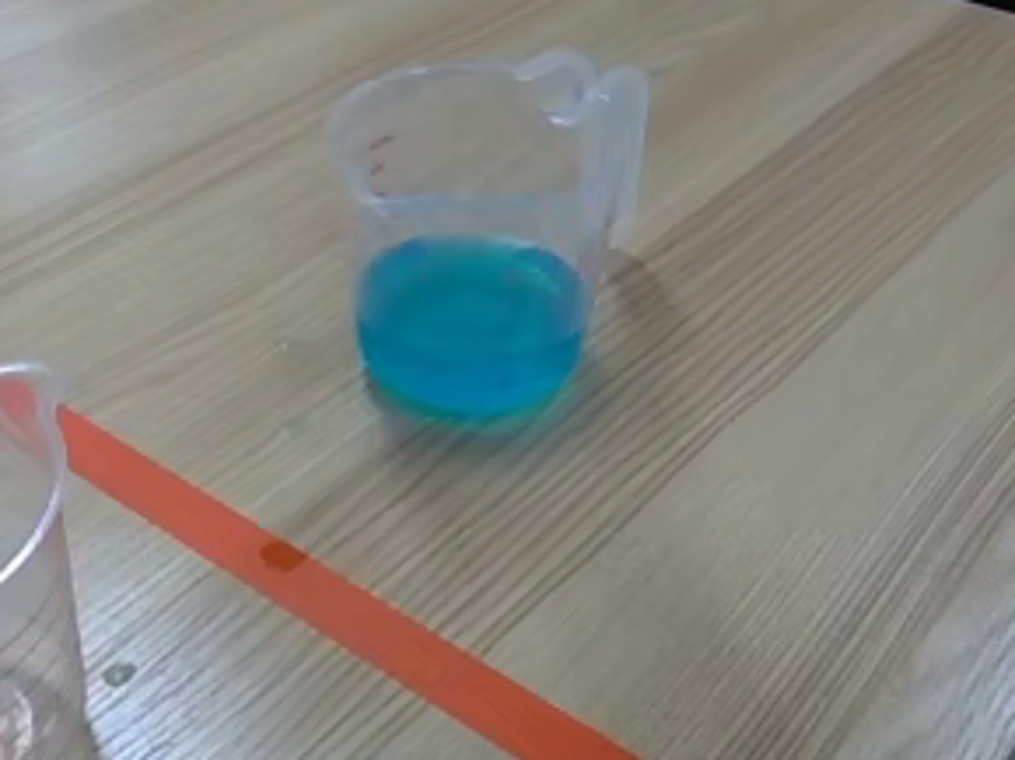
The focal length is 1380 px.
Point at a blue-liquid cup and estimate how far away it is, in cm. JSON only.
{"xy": [498, 271], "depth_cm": 40.5}
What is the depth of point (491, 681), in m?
0.361
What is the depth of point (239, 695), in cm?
35.9
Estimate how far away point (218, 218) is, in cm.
53.9
